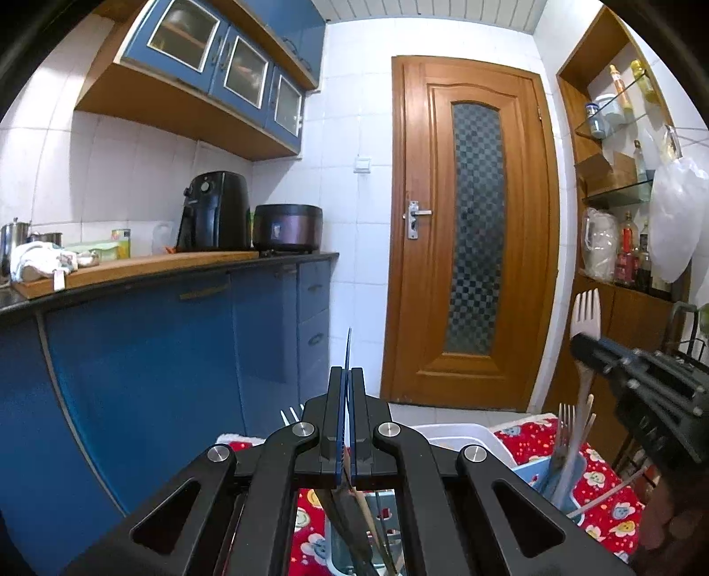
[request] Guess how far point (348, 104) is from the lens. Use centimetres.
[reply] About 118 centimetres.
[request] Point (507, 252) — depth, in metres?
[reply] About 1.14 metres.
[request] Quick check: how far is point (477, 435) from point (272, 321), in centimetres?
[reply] About 71 centimetres.
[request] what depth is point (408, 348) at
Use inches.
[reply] About 53 inches.
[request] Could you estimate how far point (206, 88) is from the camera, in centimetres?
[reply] About 58 centimetres.
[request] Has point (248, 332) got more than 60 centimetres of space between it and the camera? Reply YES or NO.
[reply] YES.
